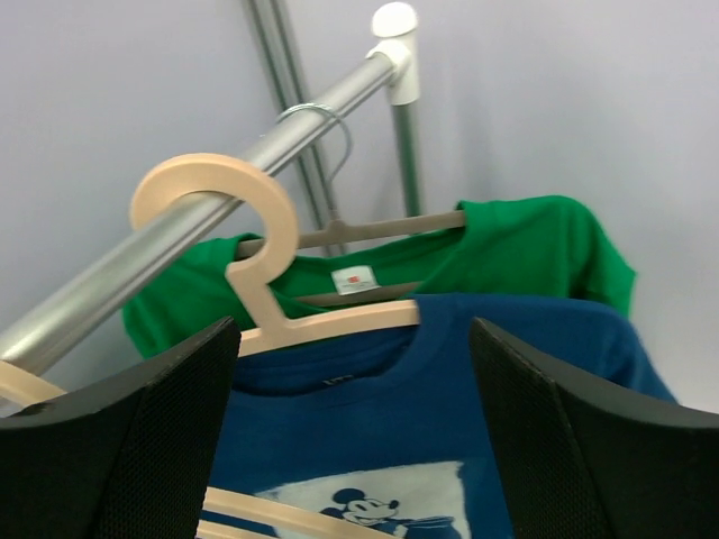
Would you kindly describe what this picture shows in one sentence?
A green garment and a dark blue one with a Mickey Mouse print hang from a metal rail, with two dark gripper fingers in the foreground.
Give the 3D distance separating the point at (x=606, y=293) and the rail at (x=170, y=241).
about 11.3 inches
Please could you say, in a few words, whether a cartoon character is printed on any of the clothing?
Yes, there is one.
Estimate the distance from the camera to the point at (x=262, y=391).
about 12.4 inches
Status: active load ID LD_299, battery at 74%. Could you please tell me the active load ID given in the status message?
The active load ID is LD_299.
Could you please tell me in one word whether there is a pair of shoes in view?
No
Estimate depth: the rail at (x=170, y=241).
about 7.4 inches
